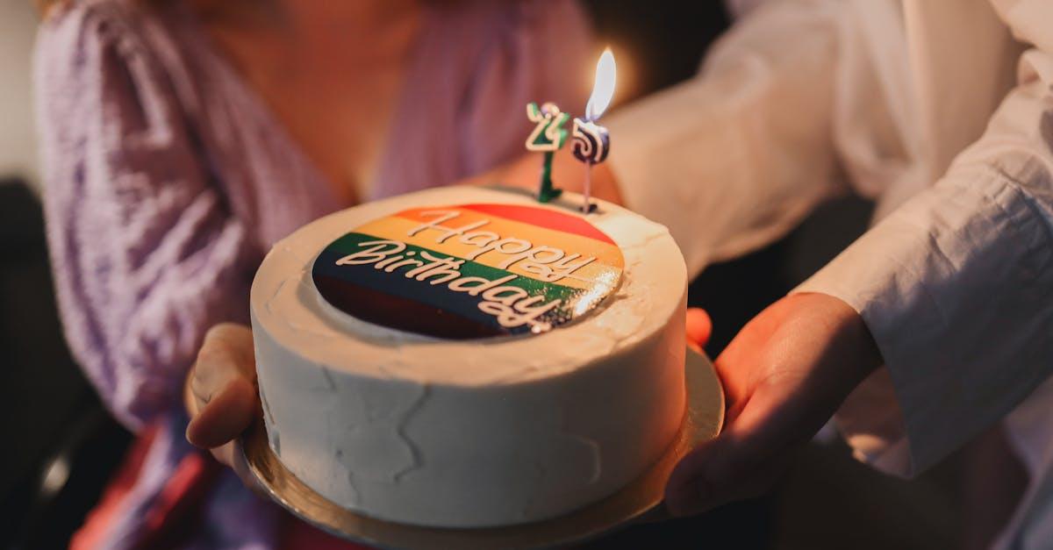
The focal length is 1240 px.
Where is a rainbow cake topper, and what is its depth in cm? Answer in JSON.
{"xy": [469, 271], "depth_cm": 51.5}
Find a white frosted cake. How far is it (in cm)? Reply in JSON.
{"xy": [469, 354], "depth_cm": 47.5}
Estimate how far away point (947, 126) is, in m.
0.653
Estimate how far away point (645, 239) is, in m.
0.553
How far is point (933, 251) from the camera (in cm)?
56.1
